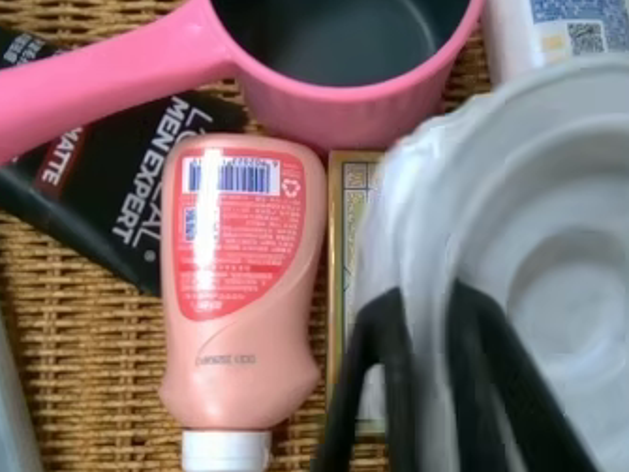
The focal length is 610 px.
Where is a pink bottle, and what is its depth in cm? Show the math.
Position in the image: (245, 181)
Endpoints: (166, 314), (307, 320)
Size in the image = √((307 − 166)² + (320 − 314)²) = 141 px
True size ≈ 4.4 cm
Depth = focal length × true size / size in the image = 610 × 4.4 / 141 = 19.0 cm
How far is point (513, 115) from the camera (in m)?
0.120
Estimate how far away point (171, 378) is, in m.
0.188
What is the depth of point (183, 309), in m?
0.187
